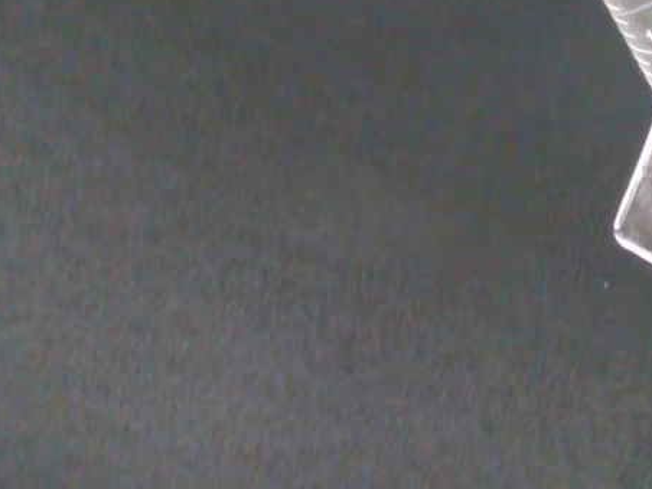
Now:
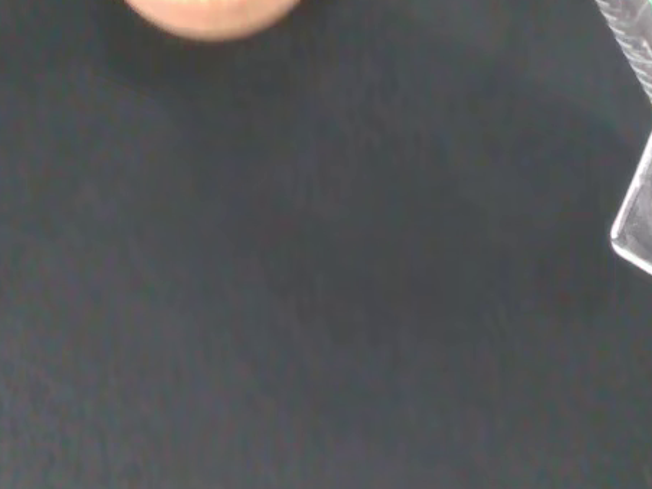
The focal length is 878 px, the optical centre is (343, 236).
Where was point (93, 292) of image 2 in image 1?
[87, 40]
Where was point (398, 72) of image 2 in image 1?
out of view
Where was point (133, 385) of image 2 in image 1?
[144, 147]
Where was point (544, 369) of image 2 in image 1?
[614, 113]
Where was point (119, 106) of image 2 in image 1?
out of view
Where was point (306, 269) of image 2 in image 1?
[334, 4]
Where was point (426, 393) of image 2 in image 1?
[476, 145]
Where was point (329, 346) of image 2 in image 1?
[364, 96]
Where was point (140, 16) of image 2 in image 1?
out of view
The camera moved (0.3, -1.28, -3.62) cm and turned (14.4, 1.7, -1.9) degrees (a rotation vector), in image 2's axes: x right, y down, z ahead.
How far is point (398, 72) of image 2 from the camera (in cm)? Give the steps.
Same point in image 1: out of view, so can't triangulate
Depth ≈ 30.0 cm
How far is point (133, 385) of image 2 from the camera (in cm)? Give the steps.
Same point in image 1: (144, 147)
Lens distortion: small
With the camera's turn undone = (144, 147) rotated by (-14.4, -1.7, 1.9) degrees = (115, 362)
Parallax in y = 362 - 385 = -23 px
Pixels from centre = 362 - 236 = 126 px
Depth = (focal length * move down - pixels from centre * move ahead) / parallax = (878 * (-1.28) - 126 * (-3.62)) / (-23) = (-1123.84 - (-456.12)) / (-23) = -667.72 / (-23) = 29.0 cm
